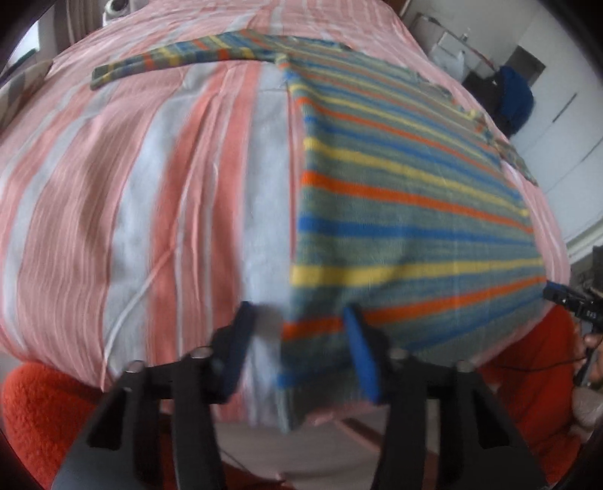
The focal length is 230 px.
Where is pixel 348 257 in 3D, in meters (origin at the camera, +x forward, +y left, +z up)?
(0.140, -0.030, -0.005)

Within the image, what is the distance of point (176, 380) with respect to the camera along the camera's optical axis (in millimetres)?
58

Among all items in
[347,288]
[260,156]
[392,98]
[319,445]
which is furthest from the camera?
[319,445]

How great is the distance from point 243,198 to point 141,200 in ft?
0.227

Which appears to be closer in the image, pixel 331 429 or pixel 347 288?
pixel 347 288

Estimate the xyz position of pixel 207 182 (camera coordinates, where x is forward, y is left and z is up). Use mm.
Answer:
(140, 60, 44)

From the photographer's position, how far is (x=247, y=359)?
11.1 centimetres

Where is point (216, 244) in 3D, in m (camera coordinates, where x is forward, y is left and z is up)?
(0.126, 0.047, 0.003)

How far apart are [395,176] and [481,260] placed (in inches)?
4.70

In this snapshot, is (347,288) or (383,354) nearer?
(383,354)

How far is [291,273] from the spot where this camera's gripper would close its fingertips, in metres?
0.022

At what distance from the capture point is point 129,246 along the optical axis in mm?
112

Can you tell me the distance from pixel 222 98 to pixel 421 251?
0.727 feet

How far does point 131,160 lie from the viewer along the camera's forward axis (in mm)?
133

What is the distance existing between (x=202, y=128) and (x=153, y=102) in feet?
0.267

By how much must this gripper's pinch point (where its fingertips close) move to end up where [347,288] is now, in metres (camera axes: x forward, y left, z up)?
(0.003, -0.028, 0.012)

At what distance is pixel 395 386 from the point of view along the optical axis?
60mm

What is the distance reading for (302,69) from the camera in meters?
0.229

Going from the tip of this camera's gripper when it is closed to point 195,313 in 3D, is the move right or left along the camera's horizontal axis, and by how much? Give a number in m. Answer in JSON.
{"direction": "left", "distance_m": 0.053}

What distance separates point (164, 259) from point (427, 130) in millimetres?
311

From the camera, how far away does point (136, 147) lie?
0.138 m

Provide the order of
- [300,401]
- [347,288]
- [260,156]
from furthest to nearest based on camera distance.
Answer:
[260,156] > [347,288] > [300,401]

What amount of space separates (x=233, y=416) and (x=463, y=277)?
0.199m

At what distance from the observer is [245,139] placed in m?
0.161

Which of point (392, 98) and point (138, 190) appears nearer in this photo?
point (138, 190)

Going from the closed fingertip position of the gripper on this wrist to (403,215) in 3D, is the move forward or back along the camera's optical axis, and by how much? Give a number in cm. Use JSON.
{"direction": "forward", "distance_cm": 3.4}

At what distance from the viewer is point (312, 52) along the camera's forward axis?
287mm
